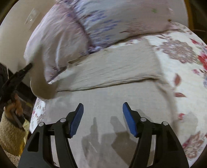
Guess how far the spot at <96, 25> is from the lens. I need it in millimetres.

around 255mm

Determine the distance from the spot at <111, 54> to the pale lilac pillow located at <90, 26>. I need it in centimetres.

around 15.9cm

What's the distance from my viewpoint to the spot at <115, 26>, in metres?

around 0.247m

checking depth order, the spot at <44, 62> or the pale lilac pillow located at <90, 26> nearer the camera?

the pale lilac pillow located at <90, 26>

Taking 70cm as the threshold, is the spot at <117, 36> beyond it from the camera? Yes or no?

no

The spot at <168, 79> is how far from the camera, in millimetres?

around 132mm

